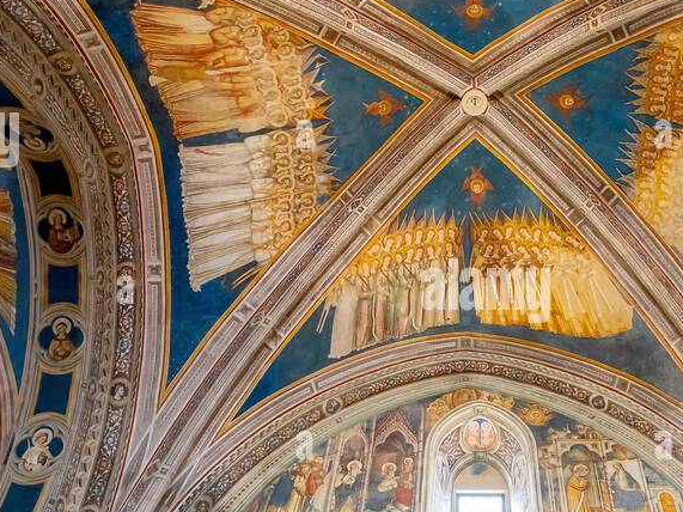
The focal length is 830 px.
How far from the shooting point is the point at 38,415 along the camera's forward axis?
11.1m

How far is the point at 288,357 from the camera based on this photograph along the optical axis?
12.7 metres

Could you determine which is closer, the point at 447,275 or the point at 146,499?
the point at 146,499

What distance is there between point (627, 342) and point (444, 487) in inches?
142

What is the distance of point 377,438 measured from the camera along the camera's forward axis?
12.9 meters

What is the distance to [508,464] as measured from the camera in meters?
12.4

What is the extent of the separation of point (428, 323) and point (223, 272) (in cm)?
343

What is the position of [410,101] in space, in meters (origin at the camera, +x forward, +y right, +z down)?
(11.87, 1.02, -2.13)

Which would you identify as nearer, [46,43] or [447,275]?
[46,43]

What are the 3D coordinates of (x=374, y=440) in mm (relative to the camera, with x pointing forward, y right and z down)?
(12893, 545, 2916)

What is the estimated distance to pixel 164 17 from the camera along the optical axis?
34.9 ft

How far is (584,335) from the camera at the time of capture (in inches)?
501

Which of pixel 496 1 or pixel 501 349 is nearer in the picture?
pixel 496 1

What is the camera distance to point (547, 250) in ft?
41.6

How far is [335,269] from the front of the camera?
12611 millimetres

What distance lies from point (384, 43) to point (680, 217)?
15.7ft

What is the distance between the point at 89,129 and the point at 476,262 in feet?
19.0

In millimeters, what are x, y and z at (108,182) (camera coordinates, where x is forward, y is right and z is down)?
(11507, -2903, -888)

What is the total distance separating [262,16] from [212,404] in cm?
517

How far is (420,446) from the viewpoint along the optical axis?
41.6 feet

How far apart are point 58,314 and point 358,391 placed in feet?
14.6
